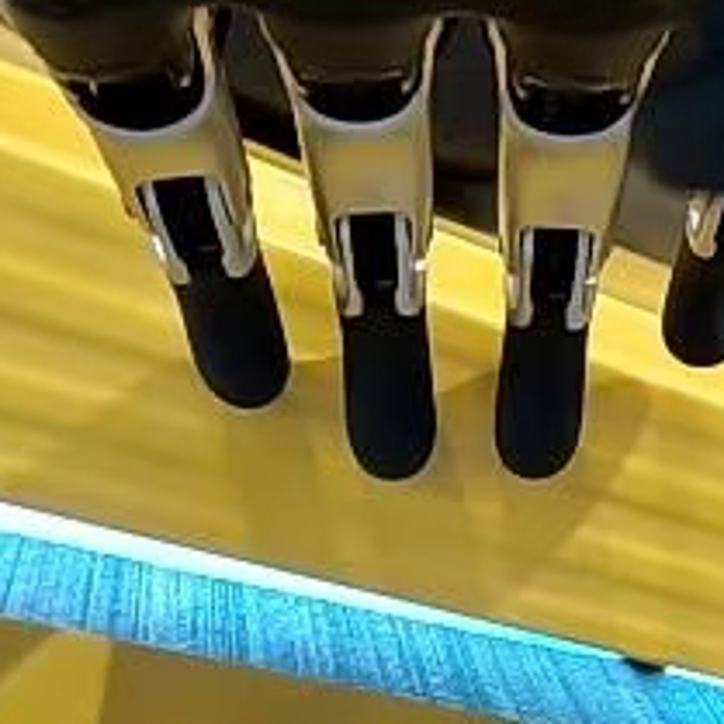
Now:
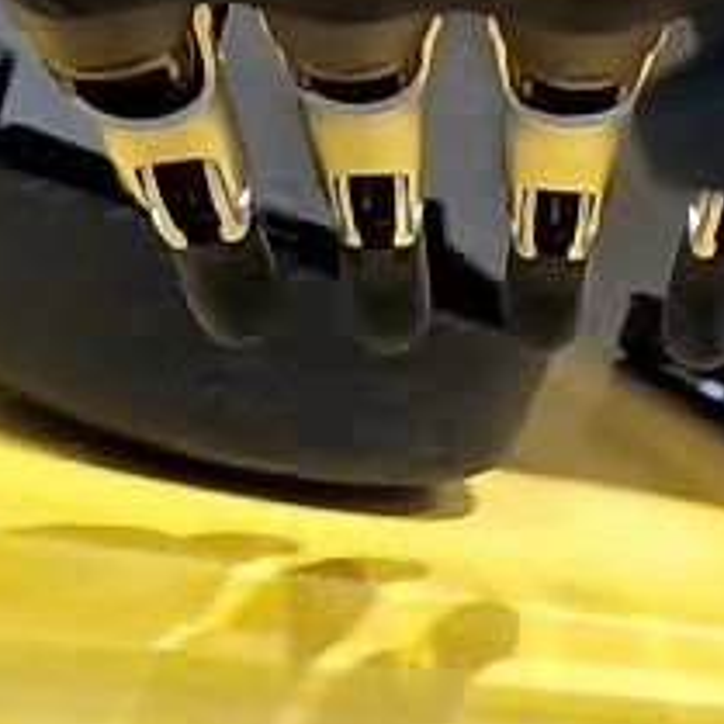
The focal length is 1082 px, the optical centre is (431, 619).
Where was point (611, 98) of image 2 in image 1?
on the gripper
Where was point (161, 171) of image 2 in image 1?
on the gripper
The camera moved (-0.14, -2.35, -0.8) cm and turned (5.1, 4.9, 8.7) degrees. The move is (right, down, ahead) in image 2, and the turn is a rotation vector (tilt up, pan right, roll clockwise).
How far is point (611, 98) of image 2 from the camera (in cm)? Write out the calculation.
Same point in image 1: it moves with the camera, so can't triangulate
Depth by eye: about 14.8 cm
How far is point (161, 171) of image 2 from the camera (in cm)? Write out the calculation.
Same point in image 1: it moves with the camera, so can't triangulate
Depth by eye: about 13.1 cm
